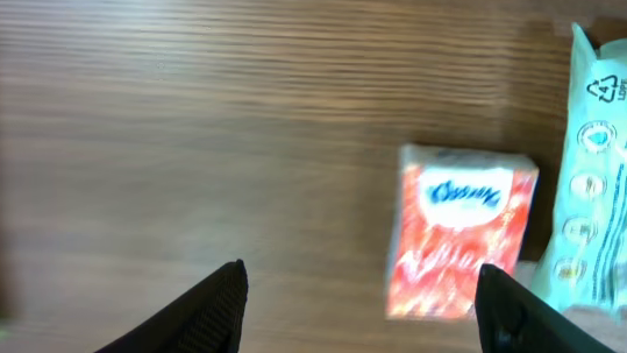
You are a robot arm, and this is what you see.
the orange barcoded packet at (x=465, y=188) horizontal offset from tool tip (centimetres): 4.1 to the right
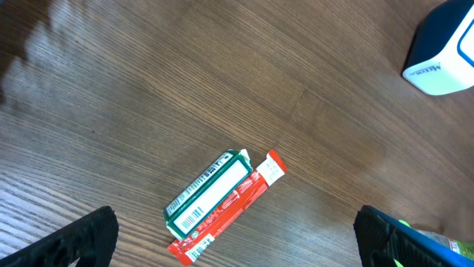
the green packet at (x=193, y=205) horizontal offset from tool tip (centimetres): 4.0 to the left
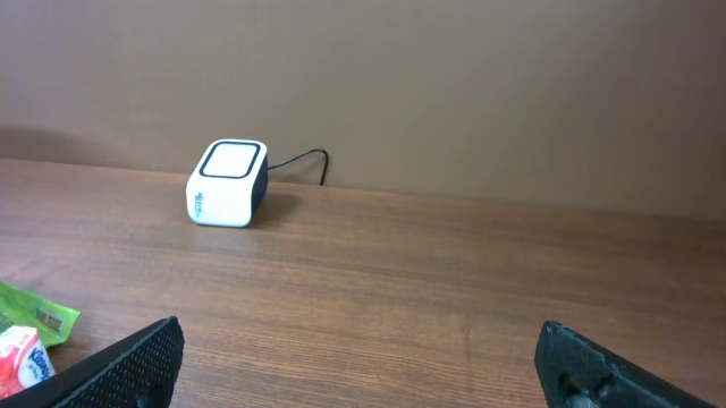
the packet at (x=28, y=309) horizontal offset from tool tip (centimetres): 28.6 to the left
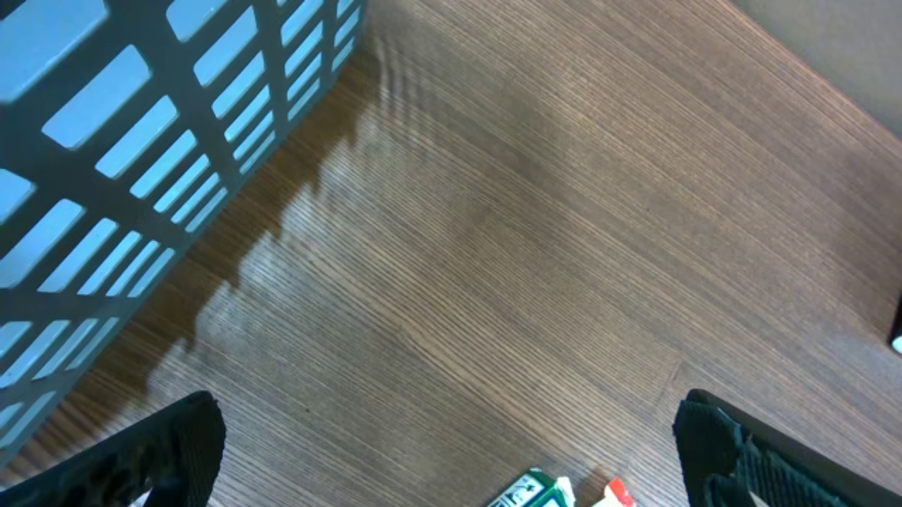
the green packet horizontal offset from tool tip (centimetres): 4.4 to the right
